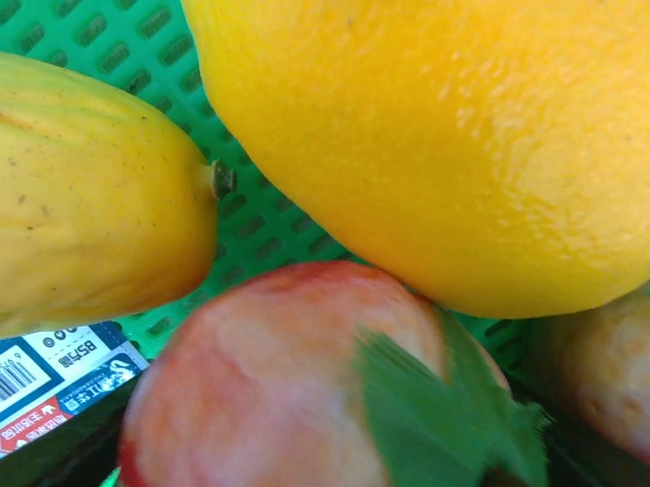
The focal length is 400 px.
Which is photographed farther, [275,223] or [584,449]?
[275,223]

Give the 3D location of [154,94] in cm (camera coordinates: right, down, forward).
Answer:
(-3.7, -3.2, 8.7)

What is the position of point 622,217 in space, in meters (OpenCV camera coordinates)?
(0.038, -0.003, 0.051)

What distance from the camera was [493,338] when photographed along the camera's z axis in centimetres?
10.3

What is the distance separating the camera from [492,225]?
0.05 m

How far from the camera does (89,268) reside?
0.207 feet

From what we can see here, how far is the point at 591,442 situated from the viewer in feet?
0.21

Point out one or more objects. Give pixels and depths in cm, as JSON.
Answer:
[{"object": "small label", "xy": [59, 383], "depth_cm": 10.4}, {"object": "green basket", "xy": [122, 46], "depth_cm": 8.4}]

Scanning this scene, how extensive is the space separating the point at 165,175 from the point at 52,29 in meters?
0.04

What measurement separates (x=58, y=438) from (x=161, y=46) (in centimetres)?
7.6

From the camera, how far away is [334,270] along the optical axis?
0.07 m

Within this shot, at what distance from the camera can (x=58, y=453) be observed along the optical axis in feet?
0.20

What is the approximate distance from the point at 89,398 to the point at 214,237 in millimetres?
61

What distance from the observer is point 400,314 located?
0.06 meters

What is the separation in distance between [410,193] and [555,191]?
0.02 meters

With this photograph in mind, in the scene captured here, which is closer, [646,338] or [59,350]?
[646,338]

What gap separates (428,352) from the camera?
0.06 meters

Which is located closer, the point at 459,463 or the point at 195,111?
the point at 459,463
